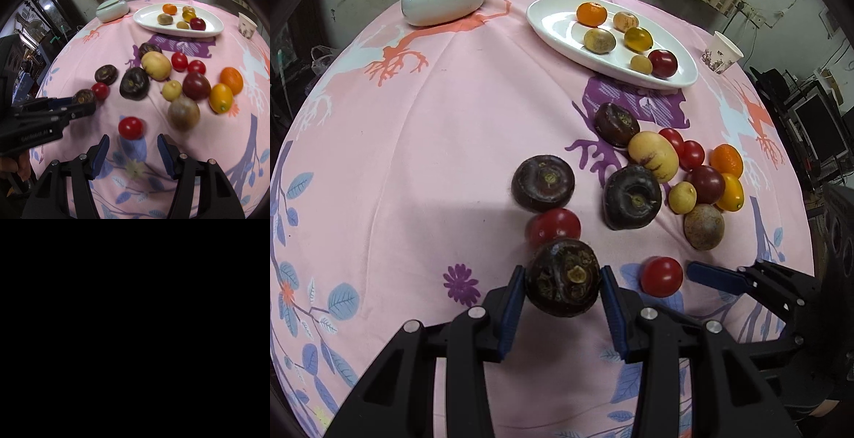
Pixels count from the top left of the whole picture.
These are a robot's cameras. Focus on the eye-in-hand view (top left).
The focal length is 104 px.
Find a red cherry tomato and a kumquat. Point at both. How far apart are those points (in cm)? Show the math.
Red cherry tomato: pixel (130, 128), depth ≈ 12.0 cm
Kumquat: pixel (220, 97), depth ≈ 9.0 cm
Difference in the image plane ≈ 11.2 cm
Depth difference = 12.0 − 9.0 = 3.0 cm
Straight-line distance = √(difference in the image plane² + depth difference²) = √(11.2² + 3.0²) = 11.6 cm
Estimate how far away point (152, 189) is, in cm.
10.6
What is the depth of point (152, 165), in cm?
11.9
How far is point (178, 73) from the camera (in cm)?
14.6
